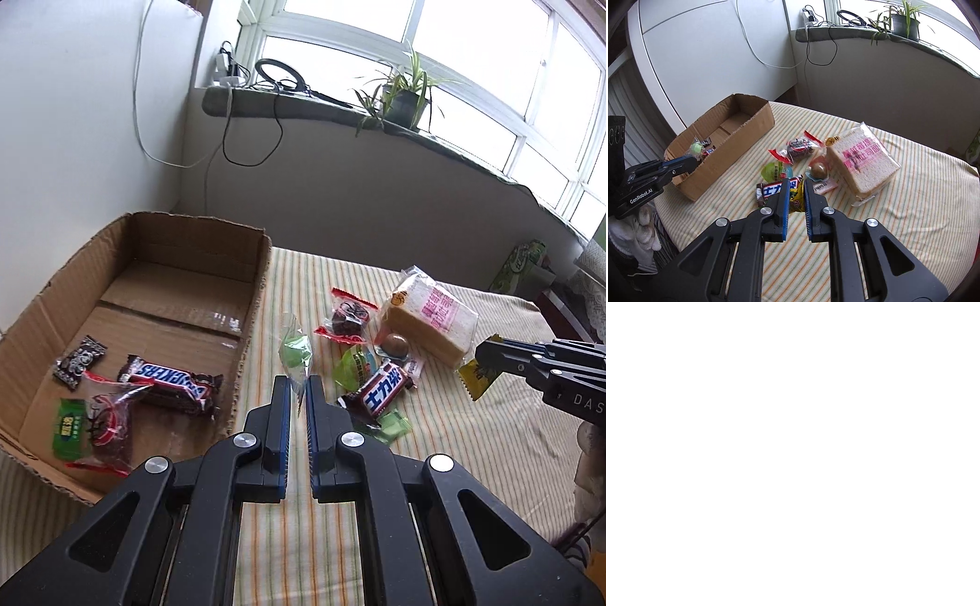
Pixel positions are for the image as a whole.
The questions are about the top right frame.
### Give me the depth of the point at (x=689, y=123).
358 mm

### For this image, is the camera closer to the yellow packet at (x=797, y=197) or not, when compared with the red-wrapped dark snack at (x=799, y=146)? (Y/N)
Y

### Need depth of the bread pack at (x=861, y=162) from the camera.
192 mm

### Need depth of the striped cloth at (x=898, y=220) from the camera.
150 mm

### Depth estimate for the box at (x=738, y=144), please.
257 mm

